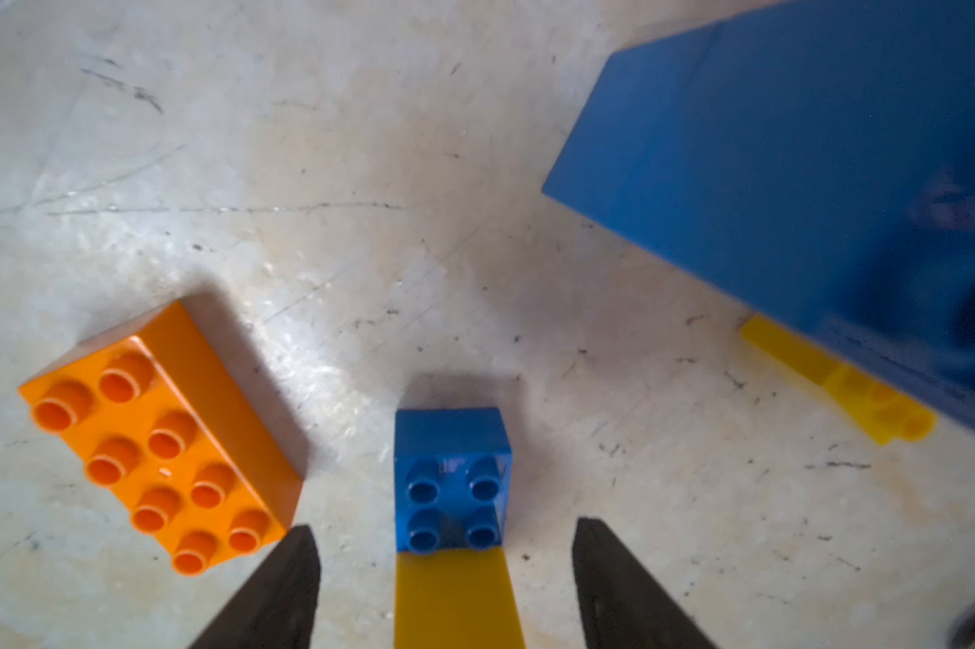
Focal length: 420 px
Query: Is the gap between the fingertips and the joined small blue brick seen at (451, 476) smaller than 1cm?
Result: no
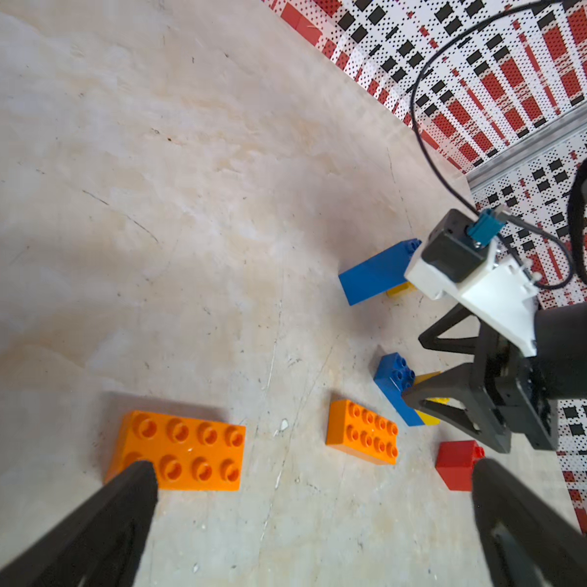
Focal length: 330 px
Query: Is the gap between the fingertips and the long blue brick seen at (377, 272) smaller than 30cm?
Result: yes
